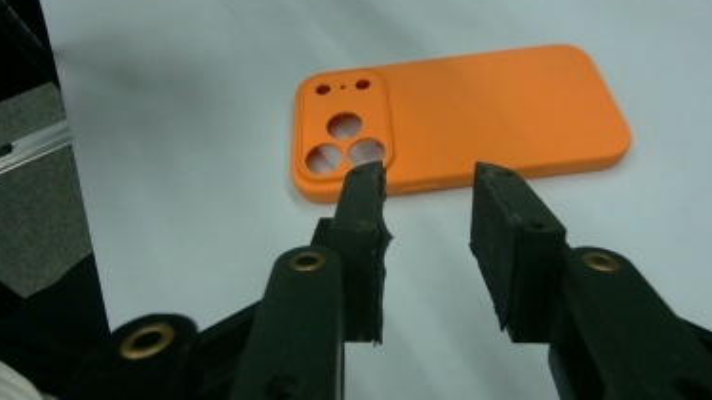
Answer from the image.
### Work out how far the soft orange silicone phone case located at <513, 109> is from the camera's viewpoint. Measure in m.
0.193 m

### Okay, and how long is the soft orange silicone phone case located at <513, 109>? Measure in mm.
149 mm

